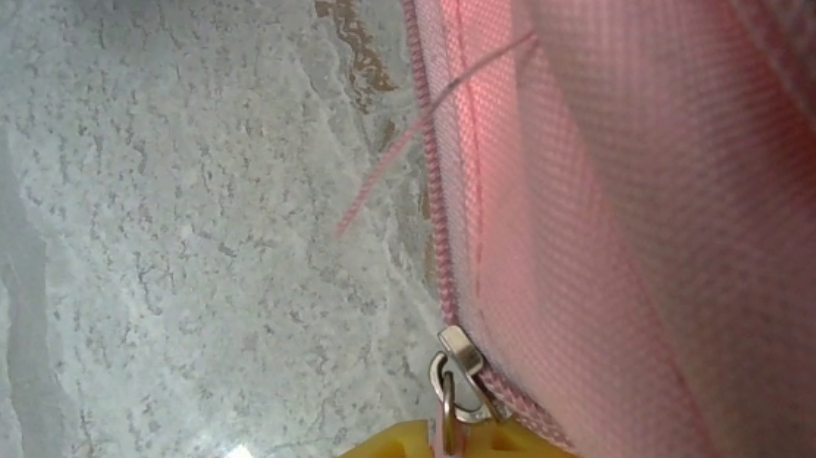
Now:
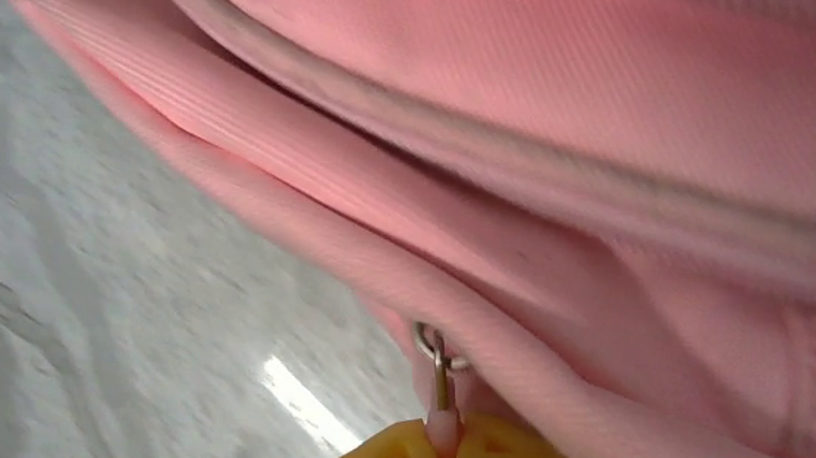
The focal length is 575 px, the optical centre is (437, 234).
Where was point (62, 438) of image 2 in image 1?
out of view
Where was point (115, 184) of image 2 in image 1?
[95, 127]
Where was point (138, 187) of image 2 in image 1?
[123, 131]
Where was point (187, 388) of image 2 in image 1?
[131, 388]
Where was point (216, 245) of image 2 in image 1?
[207, 202]
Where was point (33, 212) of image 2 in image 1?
out of view
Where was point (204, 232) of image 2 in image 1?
[195, 185]
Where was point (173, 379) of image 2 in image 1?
[116, 375]
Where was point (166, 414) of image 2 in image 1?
[95, 425]
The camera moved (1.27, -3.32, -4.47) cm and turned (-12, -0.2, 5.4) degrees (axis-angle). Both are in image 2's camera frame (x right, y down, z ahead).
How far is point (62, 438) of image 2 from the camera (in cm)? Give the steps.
Same point in image 1: out of view, so can't triangulate
Estimated depth: about 17.9 cm
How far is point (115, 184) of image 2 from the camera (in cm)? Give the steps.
Same point in image 1: (95, 127)
Lens distortion: small
Without the rotation = (95, 127) rotated by (12, 0.2, -5.4) degrees = (63, 32)
Shift in y = 32 - 184 = -152 px
Pixels from centre = 32 - 234 = -202 px
Depth = (focal length * move down - pixels from centre * move ahead) / shift = (575 * (-3.32) - (-202) * (-4.47)) / (-152) = (-1909 - 902.94) / (-152) = -2811.94 / (-152) = 18.5 cm
